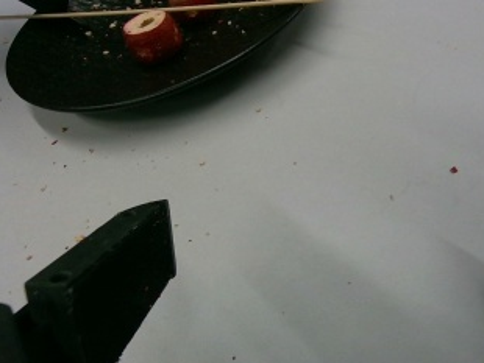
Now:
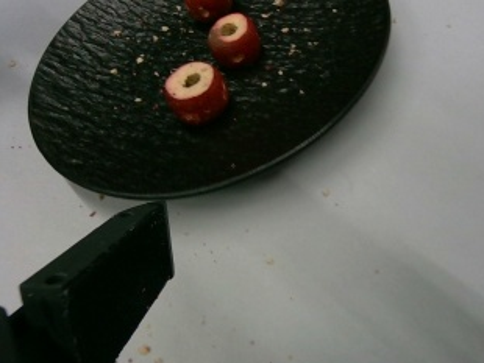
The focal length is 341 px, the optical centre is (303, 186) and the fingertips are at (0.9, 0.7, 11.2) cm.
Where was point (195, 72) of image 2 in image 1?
[151, 17]
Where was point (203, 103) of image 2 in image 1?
[154, 39]
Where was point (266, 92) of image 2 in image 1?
[214, 37]
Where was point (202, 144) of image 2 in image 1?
[152, 76]
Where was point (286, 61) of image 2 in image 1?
[236, 15]
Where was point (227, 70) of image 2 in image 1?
[184, 26]
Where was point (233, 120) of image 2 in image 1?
[183, 59]
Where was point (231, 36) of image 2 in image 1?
out of view
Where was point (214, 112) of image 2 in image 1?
[165, 50]
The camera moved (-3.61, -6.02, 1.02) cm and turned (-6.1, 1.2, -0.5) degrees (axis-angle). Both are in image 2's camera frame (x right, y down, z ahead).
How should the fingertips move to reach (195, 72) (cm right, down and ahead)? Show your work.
Match in image 1: (151, 17)
Lens distortion: small
Without the rotation = (151, 17) rotated by (6.1, -1.2, 0.5) degrees = (134, -34)
Parallax in y = -34 - 72 = -106 px
Pixels from centre = -34 - 186 = -220 px
Depth = (focal length · move down - pixels from centre · move ahead) / parallax = (341 · (-6.02) - (-220) · 1.02) / (-106) = (-2052.82 - (-224.4)) / (-106) = -1828.42 / (-106) = 17.2 cm
Right of the camera = (x - centre x) · depth / focal length = (195 - 303) · 17.2 / 341 = -5.4 cm
Down from the camera = (y - centre y) · depth / focal length = (72 - 186) · 17.2 / 341 = -5.8 cm
From the fingertips = (right, down, depth) - fingertips = (-5.4, -5.8, 17.2) - (0.9, 0.7, 11.2) = (-6.3, -6.5, 6.0) cm
Between the fingers? no
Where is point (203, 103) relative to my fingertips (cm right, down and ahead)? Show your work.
Match in image 1: (154, 39)
Lens distortion: small
Without the rotation = (154, 39) rotated by (6.1, -1.2, 0.5) degrees = (138, -9)
Parallax in y = -9 - 103 = -112 px
Pixels from centre = -9 - 186 = -195 px
Depth = (focal length · move down - pixels from centre · move ahead) / parallax = (341 · (-6.02) - (-195) · 1.02) / (-112) = (-2052.82 - (-198.9)) / (-112) = -1853.92 / (-112) = 16.6 cm
Right of the camera = (x - centre x) · depth / focal length = (203 - 303) · 16.6 / 341 = -4.9 cm
Down from the camera = (y - centre y) · depth / focal length = (103 - 186) · 16.6 / 341 = -4.0 cm
From the fingertips = (right, down, depth) - fingertips = (-4.9, -4.0, 16.6) - (0.9, 0.7, 11.2) = (-5.8, -4.7, 5.4) cm
Between the fingers? no
